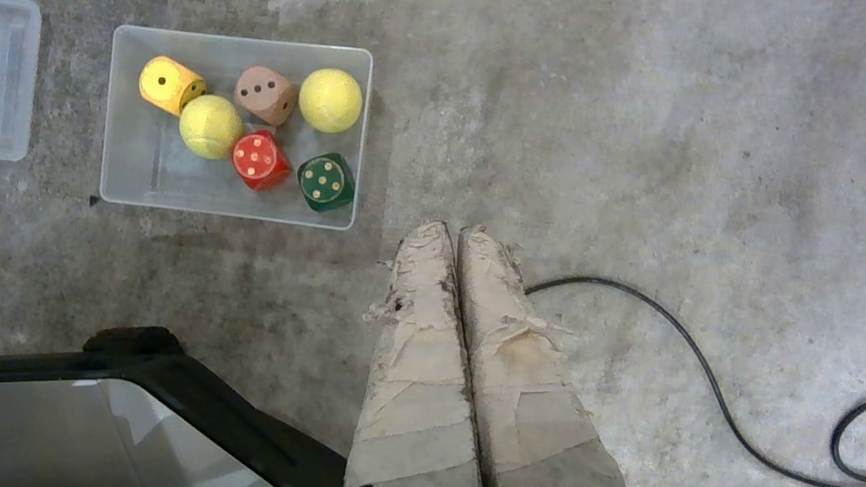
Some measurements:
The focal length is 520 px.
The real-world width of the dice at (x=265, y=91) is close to 6 centimeters.
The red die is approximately 5 centimeters in width.
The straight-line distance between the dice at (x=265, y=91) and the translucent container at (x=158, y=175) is 17 centimeters.
